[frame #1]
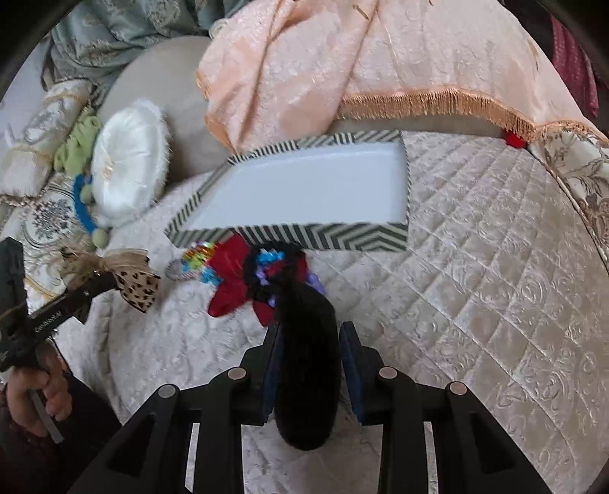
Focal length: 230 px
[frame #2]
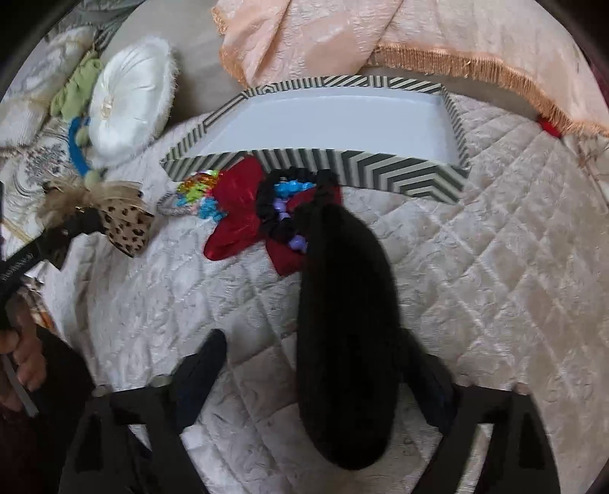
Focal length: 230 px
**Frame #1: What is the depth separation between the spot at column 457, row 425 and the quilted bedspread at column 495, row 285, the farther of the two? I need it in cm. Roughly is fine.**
11

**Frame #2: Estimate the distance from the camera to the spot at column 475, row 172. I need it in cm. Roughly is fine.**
17

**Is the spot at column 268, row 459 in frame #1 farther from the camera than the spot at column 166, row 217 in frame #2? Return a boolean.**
False

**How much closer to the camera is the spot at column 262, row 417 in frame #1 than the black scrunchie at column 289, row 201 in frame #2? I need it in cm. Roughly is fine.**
8

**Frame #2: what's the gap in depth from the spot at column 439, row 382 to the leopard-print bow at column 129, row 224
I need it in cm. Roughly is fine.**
10

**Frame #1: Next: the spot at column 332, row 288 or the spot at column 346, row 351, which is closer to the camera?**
spot at column 346, row 351

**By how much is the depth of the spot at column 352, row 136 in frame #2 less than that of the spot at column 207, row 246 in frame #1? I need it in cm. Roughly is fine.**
4

